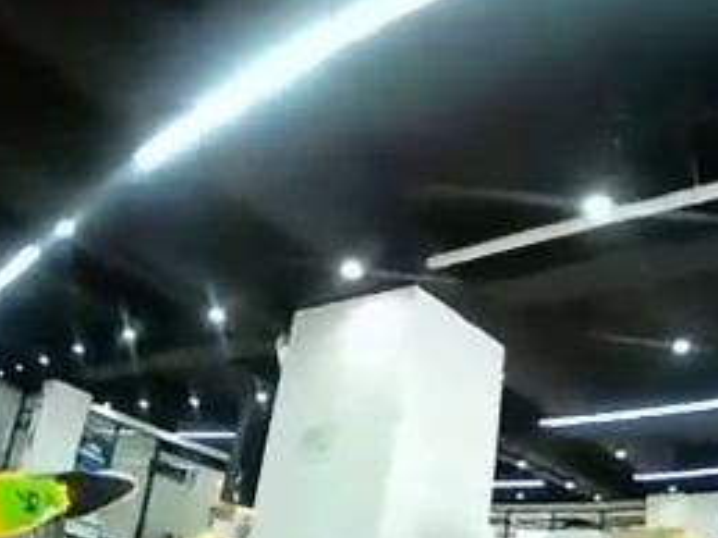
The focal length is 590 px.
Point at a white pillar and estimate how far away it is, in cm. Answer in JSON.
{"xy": [378, 461], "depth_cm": 288.0}
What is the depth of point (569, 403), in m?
5.203
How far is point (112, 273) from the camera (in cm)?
413.5
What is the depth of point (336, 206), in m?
3.263
